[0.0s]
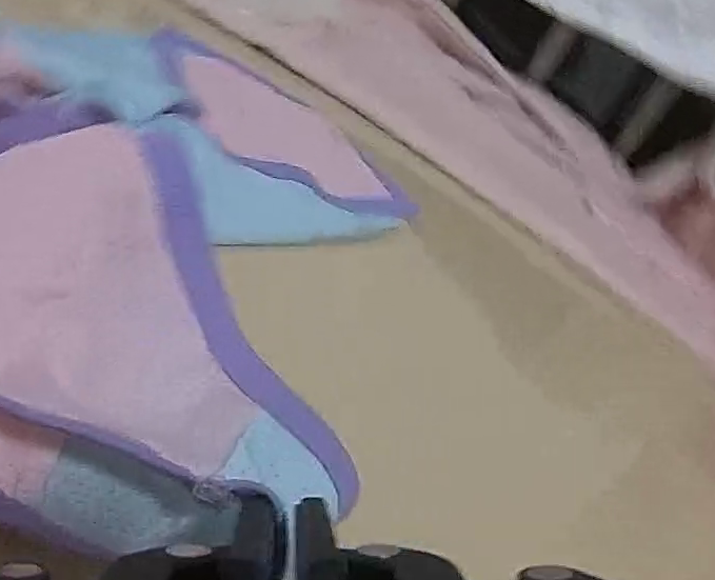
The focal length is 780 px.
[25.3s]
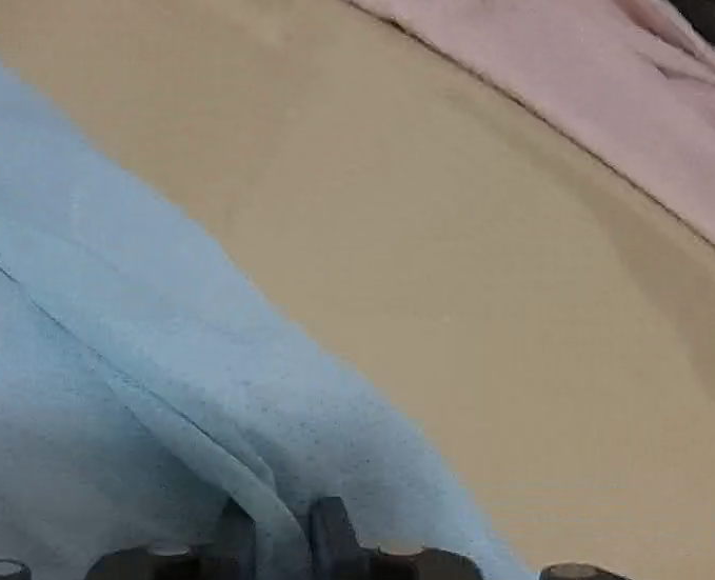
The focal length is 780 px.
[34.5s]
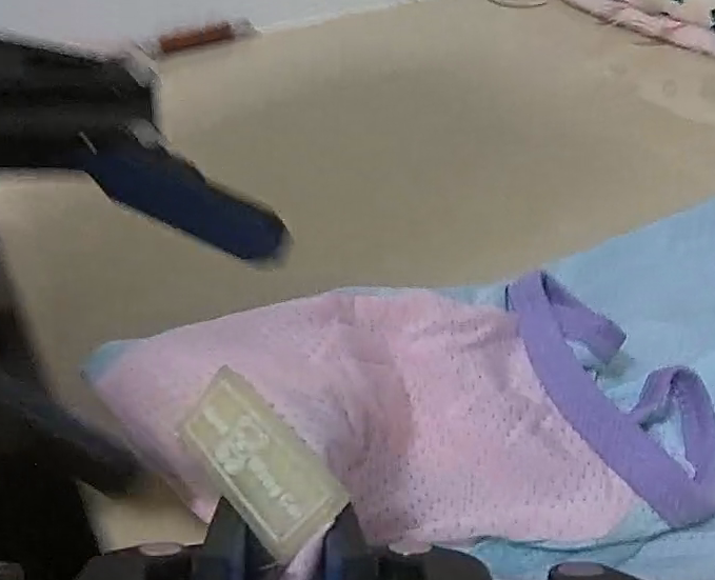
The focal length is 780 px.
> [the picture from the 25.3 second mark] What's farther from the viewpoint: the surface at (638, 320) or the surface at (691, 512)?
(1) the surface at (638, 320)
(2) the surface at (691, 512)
1
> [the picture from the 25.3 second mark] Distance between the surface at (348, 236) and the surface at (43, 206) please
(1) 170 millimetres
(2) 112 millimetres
2
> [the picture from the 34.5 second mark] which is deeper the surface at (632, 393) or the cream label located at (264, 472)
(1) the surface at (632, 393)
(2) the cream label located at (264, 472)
1
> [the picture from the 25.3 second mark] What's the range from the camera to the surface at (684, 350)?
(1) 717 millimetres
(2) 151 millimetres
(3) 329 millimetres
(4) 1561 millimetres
3
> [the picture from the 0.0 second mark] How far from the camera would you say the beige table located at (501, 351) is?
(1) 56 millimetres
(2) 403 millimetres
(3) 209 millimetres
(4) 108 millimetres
2
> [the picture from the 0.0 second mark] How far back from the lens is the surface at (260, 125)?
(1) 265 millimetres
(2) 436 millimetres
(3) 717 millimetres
2
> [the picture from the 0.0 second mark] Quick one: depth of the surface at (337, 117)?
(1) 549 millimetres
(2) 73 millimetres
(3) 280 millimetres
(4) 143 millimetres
1
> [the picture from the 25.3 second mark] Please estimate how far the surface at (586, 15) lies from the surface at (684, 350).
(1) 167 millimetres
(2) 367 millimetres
2
